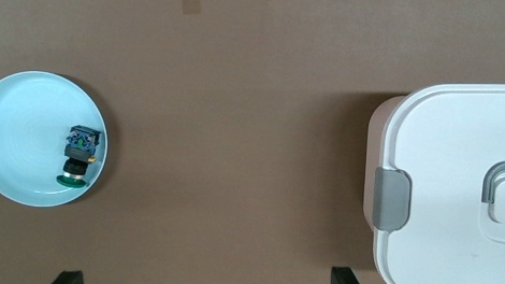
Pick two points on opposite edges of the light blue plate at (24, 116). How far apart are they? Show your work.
Physical span ~ 18.4 cm
Opposite edges: (38, 71), (38, 206)
Apparent span = 206 - 71 = 135 px
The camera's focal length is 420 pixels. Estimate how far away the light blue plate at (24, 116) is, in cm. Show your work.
Depth = focal length * physical span / apparent span = 420 * 18.4 / 135 = 57.2 cm
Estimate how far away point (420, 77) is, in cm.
56.5
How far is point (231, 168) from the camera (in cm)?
58.2
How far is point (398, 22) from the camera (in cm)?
55.5
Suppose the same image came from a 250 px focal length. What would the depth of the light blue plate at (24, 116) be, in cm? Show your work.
Depth = focal length * physical span / apparent span = 250 * 18.4 / 135 = 34.1 cm
